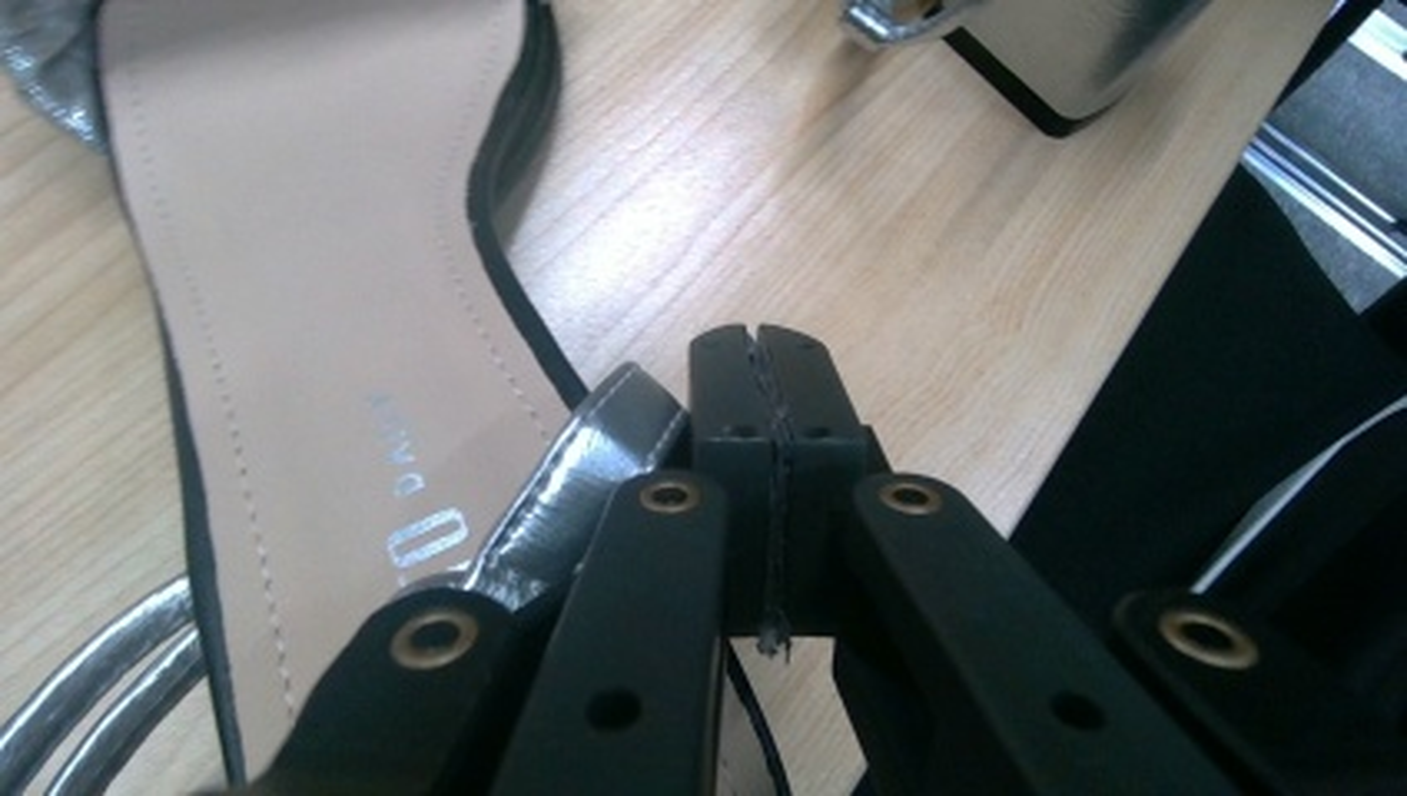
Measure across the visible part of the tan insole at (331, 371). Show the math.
Physical size ~ 4.6 cm
Opposite edges: (183, 387), (529, 351)
Apparent size = sqrt((529 - 183)**2 + (387 - 351)**2) = 348 px
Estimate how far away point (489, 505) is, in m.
0.09
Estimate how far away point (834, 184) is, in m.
0.17
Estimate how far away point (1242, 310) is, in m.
0.26
